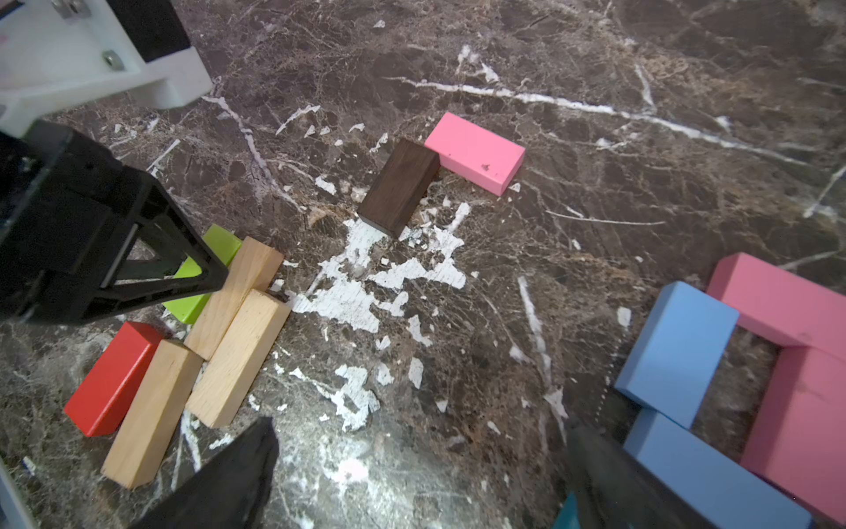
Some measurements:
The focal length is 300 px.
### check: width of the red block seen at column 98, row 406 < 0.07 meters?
Yes

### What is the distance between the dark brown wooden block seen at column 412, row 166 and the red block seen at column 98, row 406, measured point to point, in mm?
245 millimeters

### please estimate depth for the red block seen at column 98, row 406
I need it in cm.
18.6 centimeters

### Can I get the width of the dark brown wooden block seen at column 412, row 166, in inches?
1.2 inches

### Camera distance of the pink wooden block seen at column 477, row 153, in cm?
19.2 centimeters

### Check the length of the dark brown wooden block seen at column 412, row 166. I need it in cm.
6.1 centimeters

